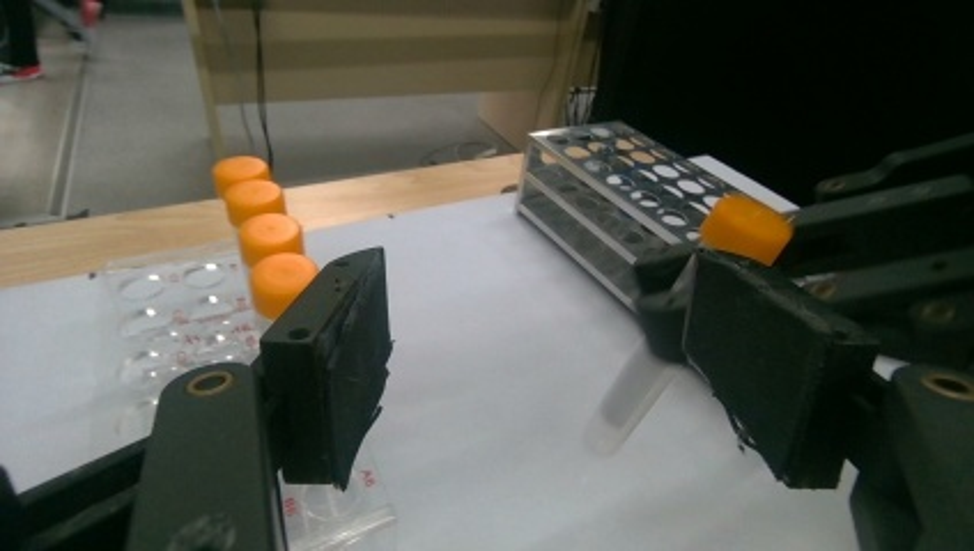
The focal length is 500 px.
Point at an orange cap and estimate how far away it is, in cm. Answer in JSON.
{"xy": [745, 230], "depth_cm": 13.0}
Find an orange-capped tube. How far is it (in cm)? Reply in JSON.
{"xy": [269, 235], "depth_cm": 16.7}
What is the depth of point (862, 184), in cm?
15.3
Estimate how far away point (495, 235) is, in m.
0.40
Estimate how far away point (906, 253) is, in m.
0.14
